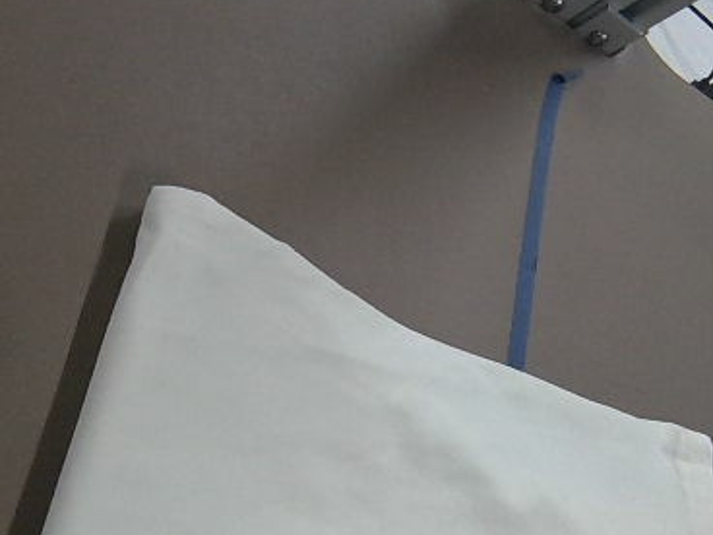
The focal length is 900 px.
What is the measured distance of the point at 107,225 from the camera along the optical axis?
292 millimetres

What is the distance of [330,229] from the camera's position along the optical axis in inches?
13.64

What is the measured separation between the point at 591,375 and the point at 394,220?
0.120 m

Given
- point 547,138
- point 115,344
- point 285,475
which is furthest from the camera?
point 547,138

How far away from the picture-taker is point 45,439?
10.20 inches

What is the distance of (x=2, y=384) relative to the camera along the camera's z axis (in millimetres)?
256

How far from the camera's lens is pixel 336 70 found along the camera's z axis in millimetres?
372

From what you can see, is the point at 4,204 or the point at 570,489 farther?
the point at 570,489

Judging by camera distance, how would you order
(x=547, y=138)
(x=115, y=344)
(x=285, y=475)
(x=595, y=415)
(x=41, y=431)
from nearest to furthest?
(x=41, y=431), (x=115, y=344), (x=285, y=475), (x=595, y=415), (x=547, y=138)

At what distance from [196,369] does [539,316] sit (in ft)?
0.560

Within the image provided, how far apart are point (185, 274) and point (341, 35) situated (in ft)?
0.442

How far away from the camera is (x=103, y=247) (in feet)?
0.947

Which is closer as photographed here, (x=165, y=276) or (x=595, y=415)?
(x=165, y=276)

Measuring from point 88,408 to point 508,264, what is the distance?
202 mm

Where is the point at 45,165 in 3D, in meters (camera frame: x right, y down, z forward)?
(-0.100, -0.033, 0.285)

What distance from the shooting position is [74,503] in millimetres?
256

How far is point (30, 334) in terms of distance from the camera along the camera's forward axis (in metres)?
0.266

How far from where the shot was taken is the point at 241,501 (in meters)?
0.289

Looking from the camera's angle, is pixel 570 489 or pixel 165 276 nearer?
pixel 165 276

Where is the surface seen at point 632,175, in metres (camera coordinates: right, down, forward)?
(0.138, -0.046, 0.471)

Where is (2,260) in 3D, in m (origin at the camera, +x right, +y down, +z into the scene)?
(-0.107, -0.002, 0.267)

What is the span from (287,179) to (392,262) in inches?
2.13

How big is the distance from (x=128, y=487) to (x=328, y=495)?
0.243 feet
